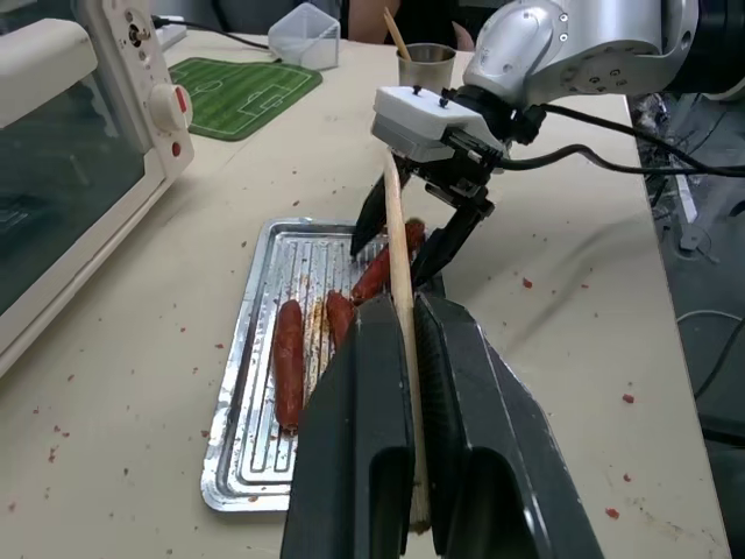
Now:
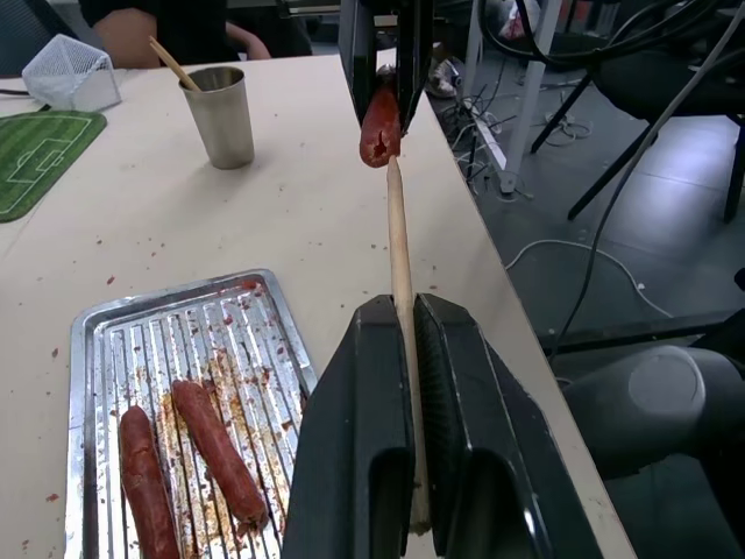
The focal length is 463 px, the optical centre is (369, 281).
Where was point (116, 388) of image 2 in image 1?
[282, 284]
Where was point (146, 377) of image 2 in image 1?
[306, 284]
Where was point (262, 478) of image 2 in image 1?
hidden
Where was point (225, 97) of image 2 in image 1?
[432, 71]
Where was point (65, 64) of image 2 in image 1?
[303, 28]
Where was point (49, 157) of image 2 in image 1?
[271, 99]
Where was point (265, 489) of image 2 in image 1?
hidden
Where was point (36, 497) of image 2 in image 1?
[209, 342]
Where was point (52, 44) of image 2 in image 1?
[297, 10]
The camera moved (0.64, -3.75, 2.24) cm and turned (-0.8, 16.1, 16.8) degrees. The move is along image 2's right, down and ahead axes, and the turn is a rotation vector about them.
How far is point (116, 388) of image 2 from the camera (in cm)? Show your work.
In image 1: (282, 284)
Lens distortion: small
Corrected for the turn = (282, 284) rotated by (0.8, -16.1, -16.8) degrees = (142, 325)
Shift in y = 325 − 388 = -63 px
Pixels from centre = 325 − 281 = 44 px
Depth = (focal length × move down − pixels from centre × move ahead) ÷ shift = (463 × (-3.75) − 44 × 2.24) ÷ (-63) = (-1736.25 − 98.56) ÷ (-63) = -1834.81 ÷ (-63) = 29.1 cm
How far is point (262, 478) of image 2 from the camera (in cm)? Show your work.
In image 1: hidden, so can't triangulate
Depth ≈ 24.3 cm
